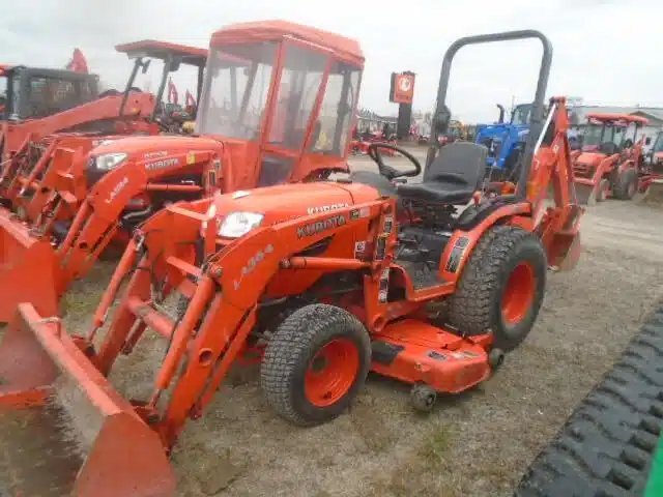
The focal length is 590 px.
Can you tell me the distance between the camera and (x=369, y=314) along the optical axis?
3.40 m

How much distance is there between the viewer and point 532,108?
4.27 meters

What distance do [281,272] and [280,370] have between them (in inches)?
21.5

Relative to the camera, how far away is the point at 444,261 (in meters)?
3.83

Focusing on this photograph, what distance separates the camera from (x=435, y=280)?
3781mm

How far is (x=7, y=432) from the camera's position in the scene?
2.49 m

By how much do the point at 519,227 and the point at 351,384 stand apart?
1.89 m

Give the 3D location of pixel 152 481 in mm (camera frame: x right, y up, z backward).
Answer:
(-663, -867, -2197)

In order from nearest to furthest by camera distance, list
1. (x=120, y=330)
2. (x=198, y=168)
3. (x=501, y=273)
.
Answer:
1. (x=120, y=330)
2. (x=501, y=273)
3. (x=198, y=168)

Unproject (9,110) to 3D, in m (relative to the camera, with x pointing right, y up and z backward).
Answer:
(-5.48, 2.36, -10.09)

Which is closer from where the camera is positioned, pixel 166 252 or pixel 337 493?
pixel 337 493

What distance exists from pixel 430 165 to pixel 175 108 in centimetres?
488

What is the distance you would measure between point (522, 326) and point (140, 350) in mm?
2617

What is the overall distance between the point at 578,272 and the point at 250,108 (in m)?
3.90

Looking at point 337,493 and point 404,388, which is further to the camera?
point 404,388

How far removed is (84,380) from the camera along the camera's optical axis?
7.90 ft

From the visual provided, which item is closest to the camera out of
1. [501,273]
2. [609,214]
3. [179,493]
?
[179,493]

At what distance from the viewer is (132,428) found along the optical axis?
2.13 m

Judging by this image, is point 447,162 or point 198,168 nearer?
point 447,162

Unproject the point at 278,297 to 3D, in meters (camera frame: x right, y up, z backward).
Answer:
(-0.29, -0.27, -3.23)

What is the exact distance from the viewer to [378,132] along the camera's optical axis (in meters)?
24.4

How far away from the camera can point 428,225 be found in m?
4.31

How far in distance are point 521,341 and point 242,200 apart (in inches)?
89.8
